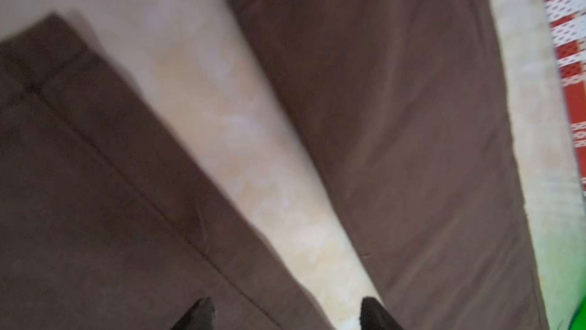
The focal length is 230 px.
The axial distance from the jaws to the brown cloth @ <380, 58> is 12 cm.
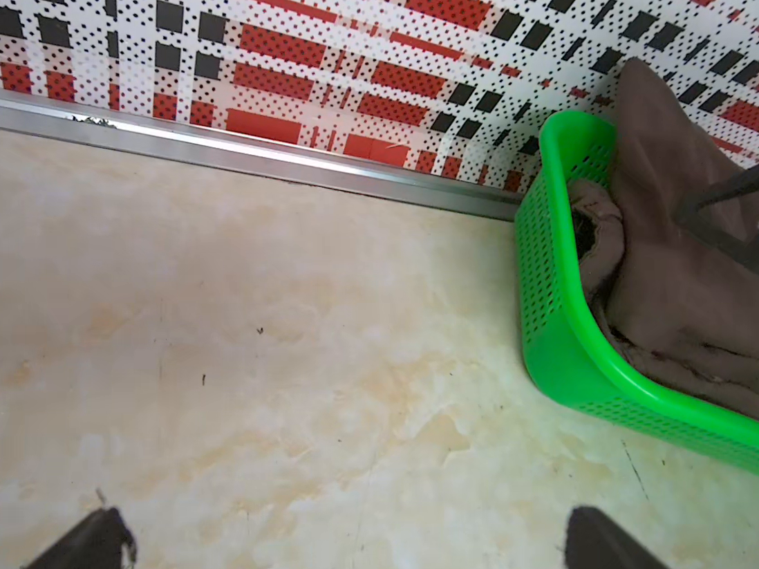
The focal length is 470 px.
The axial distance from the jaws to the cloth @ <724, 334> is 24 cm.
